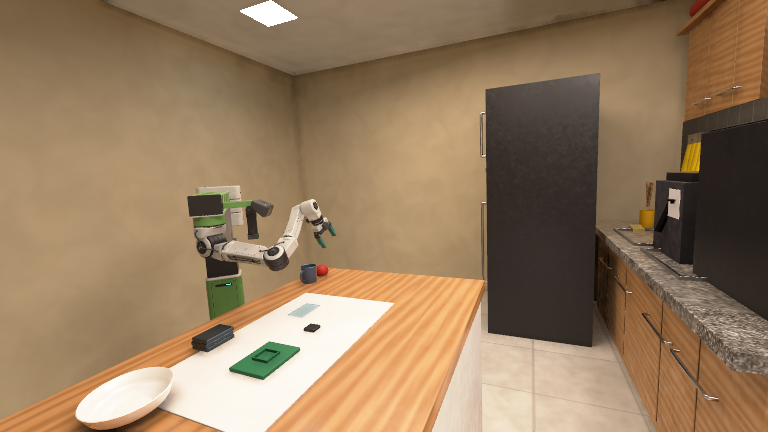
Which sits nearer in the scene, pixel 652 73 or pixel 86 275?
pixel 86 275

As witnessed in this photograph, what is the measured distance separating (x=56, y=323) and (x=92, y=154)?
50.90 inches

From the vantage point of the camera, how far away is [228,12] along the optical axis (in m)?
2.981

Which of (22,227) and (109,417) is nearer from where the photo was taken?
(109,417)

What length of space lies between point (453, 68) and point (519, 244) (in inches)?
90.99

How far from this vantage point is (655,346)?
1.868 m

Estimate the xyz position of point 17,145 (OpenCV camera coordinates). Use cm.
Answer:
(-247.7, -47.6, 226.1)

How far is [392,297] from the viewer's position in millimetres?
1640

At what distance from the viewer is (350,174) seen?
472.8 centimetres

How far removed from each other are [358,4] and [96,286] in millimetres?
3207

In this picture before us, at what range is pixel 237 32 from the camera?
11.113 feet

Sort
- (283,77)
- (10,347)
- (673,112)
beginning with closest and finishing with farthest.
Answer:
(10,347), (673,112), (283,77)

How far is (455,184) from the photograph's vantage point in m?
4.157

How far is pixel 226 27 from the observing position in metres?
3.267

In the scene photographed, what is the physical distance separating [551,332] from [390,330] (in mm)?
2199

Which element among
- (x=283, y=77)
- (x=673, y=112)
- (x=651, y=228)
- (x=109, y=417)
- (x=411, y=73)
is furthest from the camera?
(x=283, y=77)

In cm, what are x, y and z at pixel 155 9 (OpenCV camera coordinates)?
(-196.1, -177.2, 287.1)

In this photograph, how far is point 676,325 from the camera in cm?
160.1

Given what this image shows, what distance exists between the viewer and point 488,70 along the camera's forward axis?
12.592 feet

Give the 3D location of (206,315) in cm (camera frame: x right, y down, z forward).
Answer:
(-190.3, 106.7, 358.7)

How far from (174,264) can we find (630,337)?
3893mm

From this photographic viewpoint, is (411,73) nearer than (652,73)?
No

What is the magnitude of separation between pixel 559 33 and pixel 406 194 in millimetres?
2429
